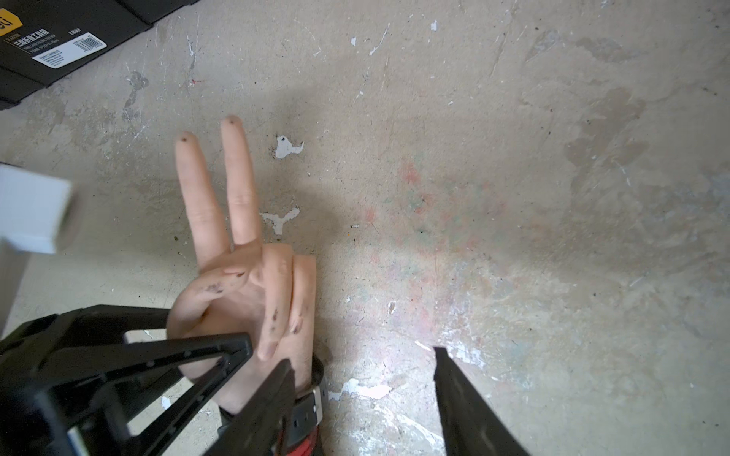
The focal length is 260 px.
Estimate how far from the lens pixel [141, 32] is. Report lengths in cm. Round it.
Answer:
Looks like 31 centimetres.
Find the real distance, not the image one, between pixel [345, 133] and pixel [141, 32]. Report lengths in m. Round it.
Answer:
It comes to 0.30 metres.
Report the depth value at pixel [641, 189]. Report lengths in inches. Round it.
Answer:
7 inches from the camera.
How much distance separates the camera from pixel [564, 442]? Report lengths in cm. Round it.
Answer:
18 centimetres from the camera.
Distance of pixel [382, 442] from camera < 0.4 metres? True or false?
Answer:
True.
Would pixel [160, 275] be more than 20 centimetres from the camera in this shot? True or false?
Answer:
True.
